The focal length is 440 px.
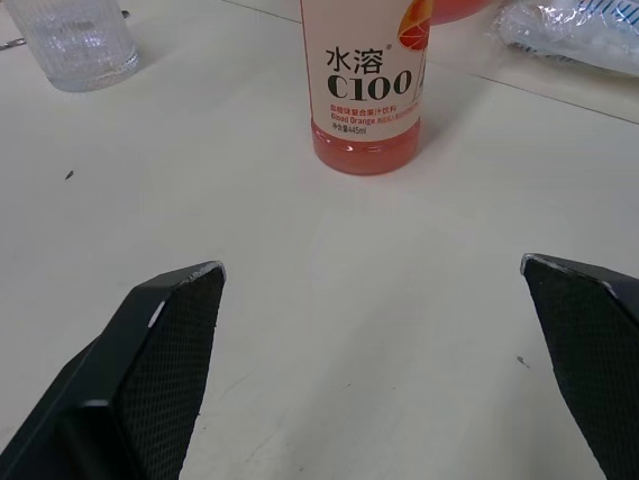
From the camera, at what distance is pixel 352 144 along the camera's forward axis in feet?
0.746

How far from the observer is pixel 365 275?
0.196 metres

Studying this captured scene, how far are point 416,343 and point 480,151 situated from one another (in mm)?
131

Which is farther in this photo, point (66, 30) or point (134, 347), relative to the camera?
point (66, 30)

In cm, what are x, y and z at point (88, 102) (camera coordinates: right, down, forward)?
(-16.2, -9.6, 30.9)

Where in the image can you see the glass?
[69,34]

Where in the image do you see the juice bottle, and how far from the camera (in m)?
(366, 71), 0.195 m

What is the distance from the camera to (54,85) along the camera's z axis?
0.322m

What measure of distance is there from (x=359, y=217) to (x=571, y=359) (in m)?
0.146

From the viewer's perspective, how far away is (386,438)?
15.0 cm

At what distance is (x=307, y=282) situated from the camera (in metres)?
0.196

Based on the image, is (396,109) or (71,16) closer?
(396,109)

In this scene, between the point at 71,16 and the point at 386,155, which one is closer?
the point at 386,155

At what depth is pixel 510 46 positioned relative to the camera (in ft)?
1.061

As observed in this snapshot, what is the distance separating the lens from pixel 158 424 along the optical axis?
68 mm

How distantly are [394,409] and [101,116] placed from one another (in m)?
0.265

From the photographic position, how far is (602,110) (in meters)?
0.268

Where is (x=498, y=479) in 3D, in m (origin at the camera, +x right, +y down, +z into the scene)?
(0.056, 0.075, 0.134)

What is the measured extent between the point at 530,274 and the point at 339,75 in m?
0.136
